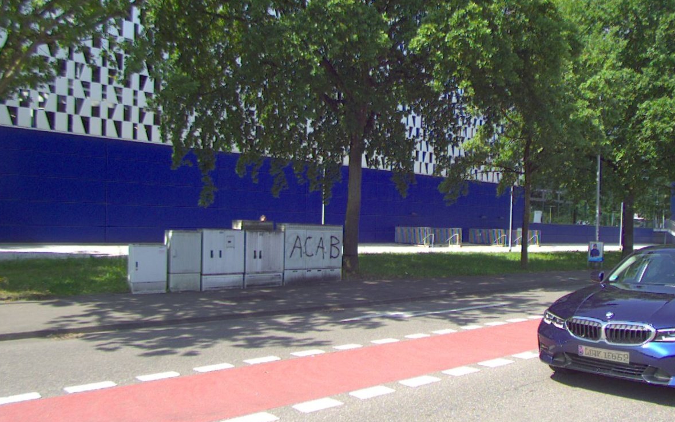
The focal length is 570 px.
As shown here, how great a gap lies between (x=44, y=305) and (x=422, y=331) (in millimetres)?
7188

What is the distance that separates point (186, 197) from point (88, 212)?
4779 millimetres

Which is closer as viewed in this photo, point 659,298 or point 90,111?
point 659,298

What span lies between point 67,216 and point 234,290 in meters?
15.2

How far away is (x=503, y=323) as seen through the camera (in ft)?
32.5

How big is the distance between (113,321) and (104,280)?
14.0 ft

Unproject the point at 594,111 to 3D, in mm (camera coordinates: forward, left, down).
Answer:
(21054, -9546, -3539)

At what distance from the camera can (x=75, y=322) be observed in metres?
9.51

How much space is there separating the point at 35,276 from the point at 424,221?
2951cm

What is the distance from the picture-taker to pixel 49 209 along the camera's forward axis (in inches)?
993

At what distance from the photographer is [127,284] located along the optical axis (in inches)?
510

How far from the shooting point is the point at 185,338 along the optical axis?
8497 mm

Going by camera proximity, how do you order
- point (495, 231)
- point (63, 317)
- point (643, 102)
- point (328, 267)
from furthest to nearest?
point (495, 231), point (643, 102), point (328, 267), point (63, 317)

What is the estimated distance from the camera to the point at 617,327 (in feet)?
17.1

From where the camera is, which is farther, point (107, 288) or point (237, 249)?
point (237, 249)

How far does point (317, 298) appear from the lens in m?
13.1

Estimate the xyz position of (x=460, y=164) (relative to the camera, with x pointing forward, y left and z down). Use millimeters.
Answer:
(24745, -5345, -1960)

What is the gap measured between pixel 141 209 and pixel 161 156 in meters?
2.68

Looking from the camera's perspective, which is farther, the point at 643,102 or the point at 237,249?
the point at 643,102

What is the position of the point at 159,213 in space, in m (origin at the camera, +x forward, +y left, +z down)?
(28.28, 8.76, 0.13)

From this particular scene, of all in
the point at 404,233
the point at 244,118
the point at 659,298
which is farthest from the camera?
the point at 404,233

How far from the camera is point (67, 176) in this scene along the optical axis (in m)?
25.7

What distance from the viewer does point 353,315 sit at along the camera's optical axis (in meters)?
11.3
